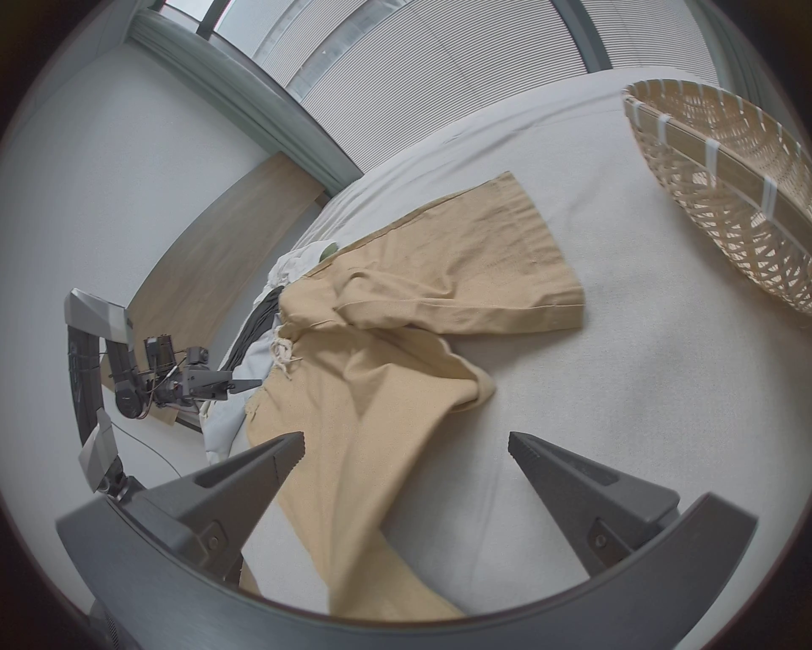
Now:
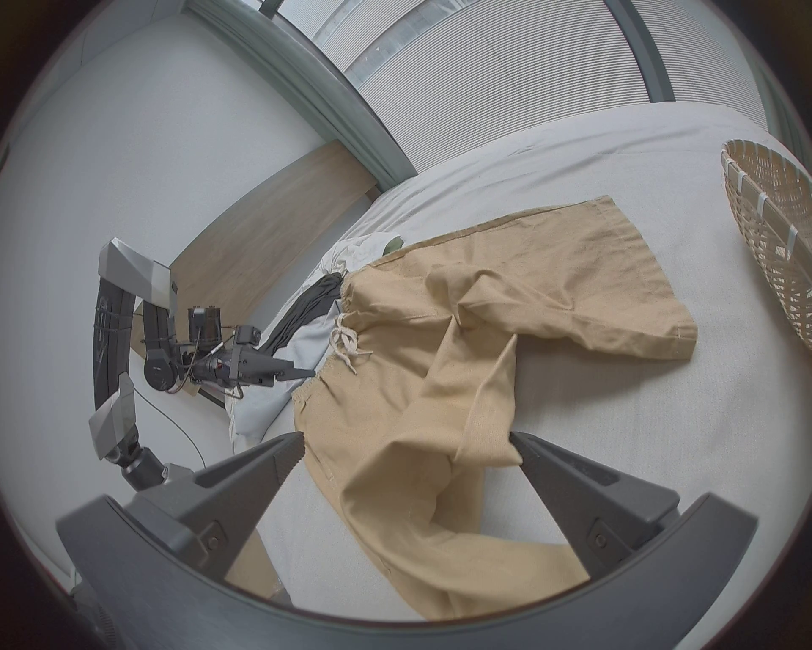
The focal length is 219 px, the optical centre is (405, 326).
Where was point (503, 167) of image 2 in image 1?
[428, 160]
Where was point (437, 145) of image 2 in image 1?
[379, 144]
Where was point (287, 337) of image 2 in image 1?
[242, 355]
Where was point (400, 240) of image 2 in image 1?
[335, 246]
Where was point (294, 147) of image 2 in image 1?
[239, 165]
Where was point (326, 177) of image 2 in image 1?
[273, 191]
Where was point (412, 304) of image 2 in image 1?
[319, 311]
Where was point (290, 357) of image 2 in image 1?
[243, 372]
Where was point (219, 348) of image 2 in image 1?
[174, 370]
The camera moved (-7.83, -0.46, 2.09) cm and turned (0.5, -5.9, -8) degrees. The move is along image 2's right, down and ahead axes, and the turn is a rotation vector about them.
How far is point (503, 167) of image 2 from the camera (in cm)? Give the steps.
In image 1: (428, 160)
Lens distortion: too large to triangulate
Estimated depth ≈ 44.8 cm
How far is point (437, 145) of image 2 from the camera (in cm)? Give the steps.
In image 1: (379, 144)
Lens distortion: too large to triangulate
Estimated depth ≈ 99.7 cm
